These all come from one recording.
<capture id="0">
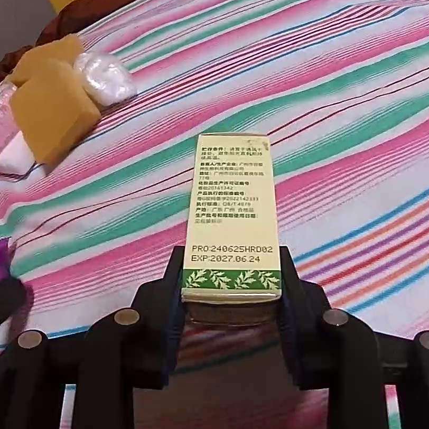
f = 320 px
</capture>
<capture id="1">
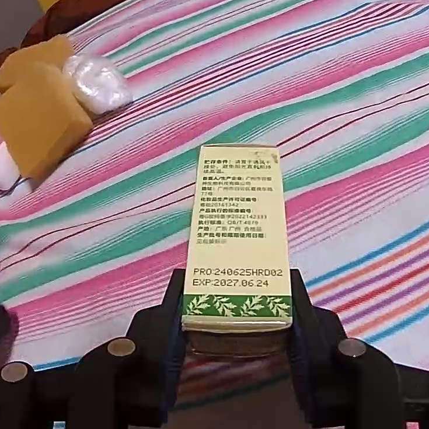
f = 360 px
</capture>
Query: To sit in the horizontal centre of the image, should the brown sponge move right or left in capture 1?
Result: right
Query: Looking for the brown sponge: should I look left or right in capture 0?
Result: left
